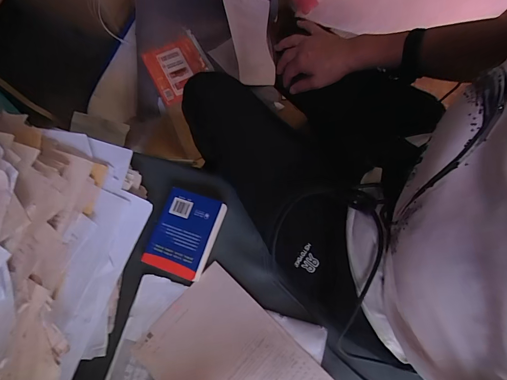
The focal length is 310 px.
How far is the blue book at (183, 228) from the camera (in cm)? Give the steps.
Opposite edges: (200, 194), (168, 273)
Real size ≈ 13.5 cm
Apparent size = √((200 - 168)² + (273 - 194)²) = 85 px
Distance from the camera = focal length · real size / apparent size = 310 · 13.5 / 85 = 49.2 cm
